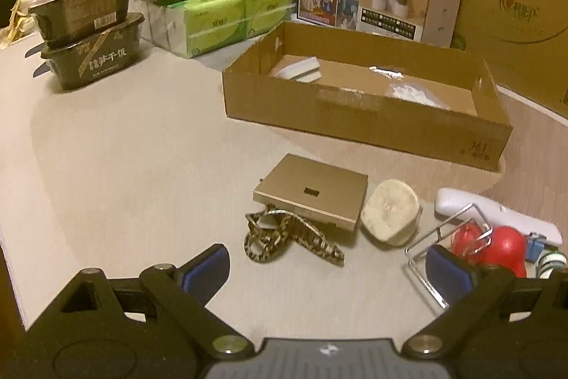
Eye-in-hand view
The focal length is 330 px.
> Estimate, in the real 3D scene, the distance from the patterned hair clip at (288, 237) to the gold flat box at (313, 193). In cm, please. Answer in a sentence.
The estimated distance from the gold flat box at (313, 193) to the patterned hair clip at (288, 237) is 4.3 cm.
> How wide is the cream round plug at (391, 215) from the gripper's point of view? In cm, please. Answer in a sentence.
The cream round plug at (391, 215) is approximately 4.8 cm in width.
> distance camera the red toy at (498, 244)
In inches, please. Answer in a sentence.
Measured from the camera, the red toy at (498, 244) is 9.3 in away.
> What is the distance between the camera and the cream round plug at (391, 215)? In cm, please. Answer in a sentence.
In camera coordinates, the cream round plug at (391, 215) has a depth of 26.4 cm.
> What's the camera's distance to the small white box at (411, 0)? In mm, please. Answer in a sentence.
The small white box at (411, 0) sits 455 mm from the camera.
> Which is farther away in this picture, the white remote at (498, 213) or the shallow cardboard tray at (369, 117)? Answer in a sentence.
When the white remote at (498, 213) and the shallow cardboard tray at (369, 117) are compared by camera distance, the farther is the shallow cardboard tray.
